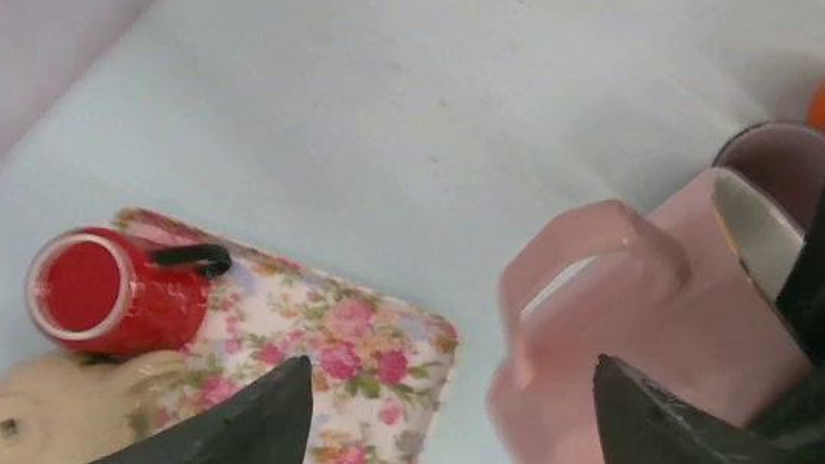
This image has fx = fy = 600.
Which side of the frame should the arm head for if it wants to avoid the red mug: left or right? right
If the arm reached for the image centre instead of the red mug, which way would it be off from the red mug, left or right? right
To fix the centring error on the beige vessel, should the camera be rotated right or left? left
